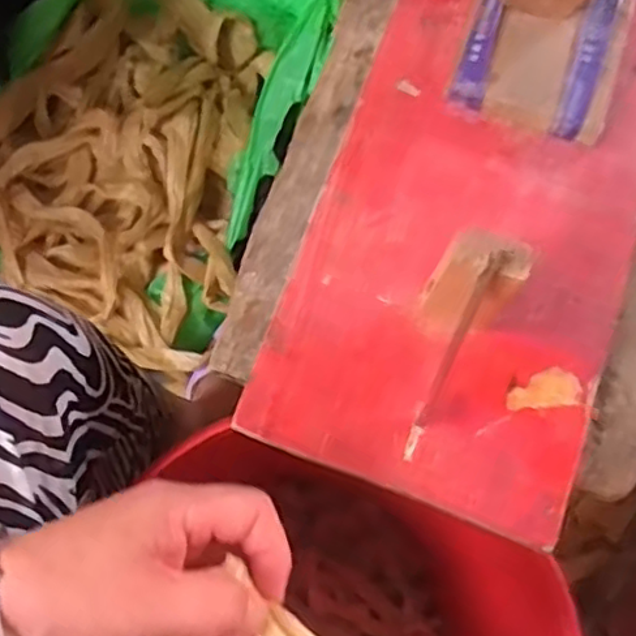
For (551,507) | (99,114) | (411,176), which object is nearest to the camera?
(551,507)

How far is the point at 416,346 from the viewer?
41.0cm

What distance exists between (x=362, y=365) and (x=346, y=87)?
174 mm

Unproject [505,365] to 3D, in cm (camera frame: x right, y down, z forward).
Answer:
(9.5, 2.5, 41.2)

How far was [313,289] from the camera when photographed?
0.419 metres

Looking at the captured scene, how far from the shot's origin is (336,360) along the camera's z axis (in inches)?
16.06

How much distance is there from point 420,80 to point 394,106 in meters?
0.023

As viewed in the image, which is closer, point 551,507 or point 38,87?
point 551,507

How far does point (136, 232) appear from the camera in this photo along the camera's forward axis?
0.789 metres

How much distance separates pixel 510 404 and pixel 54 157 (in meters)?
0.599

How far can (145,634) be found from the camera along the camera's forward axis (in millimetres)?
265

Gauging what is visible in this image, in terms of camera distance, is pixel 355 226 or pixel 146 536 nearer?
pixel 146 536

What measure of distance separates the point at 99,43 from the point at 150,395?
48.1 centimetres

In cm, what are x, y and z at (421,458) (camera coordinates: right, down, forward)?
(5.1, 7.0, 39.3)

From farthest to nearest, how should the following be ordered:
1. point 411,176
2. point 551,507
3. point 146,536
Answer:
point 411,176, point 551,507, point 146,536

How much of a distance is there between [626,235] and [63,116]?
0.649 metres

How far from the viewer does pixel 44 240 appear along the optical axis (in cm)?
80.5

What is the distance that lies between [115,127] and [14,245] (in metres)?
0.164

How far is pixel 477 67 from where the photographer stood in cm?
44.5

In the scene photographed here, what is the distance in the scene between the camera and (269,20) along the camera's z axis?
0.877 meters

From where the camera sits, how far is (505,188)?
443 millimetres

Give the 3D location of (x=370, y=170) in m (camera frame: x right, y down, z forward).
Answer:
(0.028, -0.083, 0.440)

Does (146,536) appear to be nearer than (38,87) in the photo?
Yes
